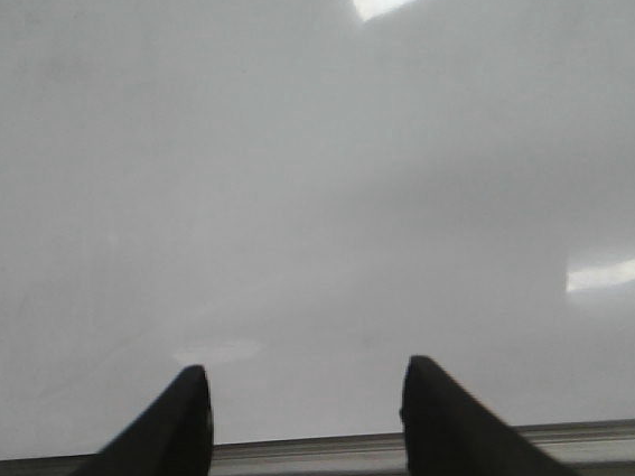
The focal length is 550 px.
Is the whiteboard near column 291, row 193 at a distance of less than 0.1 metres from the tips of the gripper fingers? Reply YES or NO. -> NO
